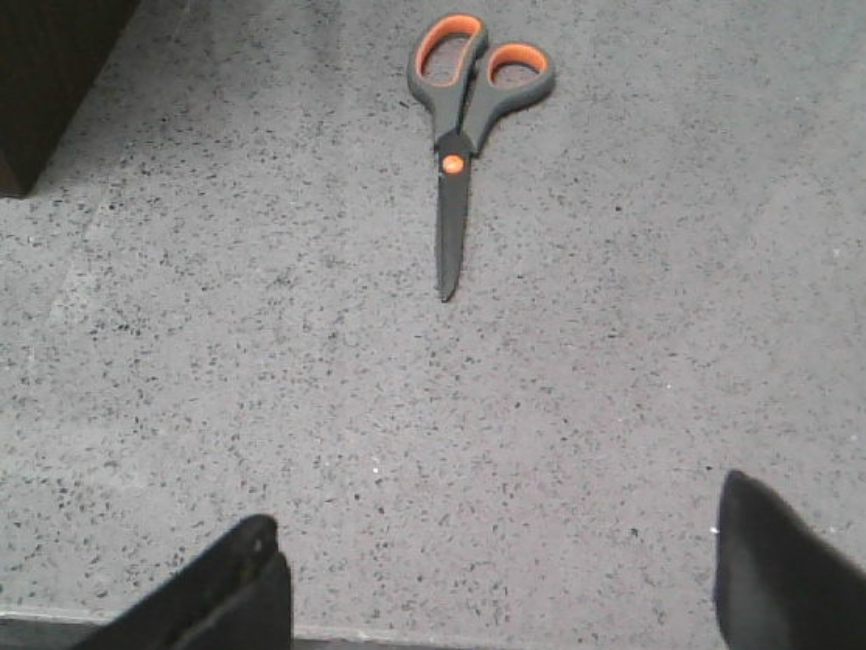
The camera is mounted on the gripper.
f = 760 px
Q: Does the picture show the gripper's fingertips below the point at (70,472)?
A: Yes.
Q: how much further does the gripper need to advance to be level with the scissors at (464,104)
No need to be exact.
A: 33 cm.
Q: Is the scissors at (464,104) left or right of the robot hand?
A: Left.
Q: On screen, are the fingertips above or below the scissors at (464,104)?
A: Below.
